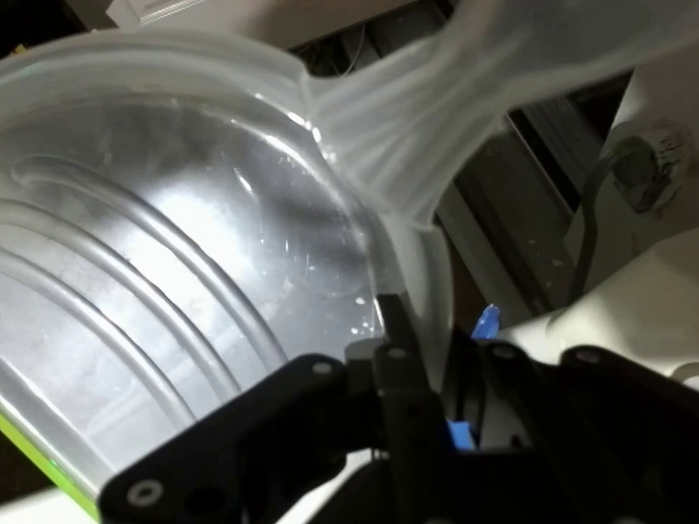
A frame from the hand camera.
(1) How far off is the dustpan near (x=195, y=240) from the surface at (x=269, y=29)? Roughly is fine.
Solution: 1240 millimetres
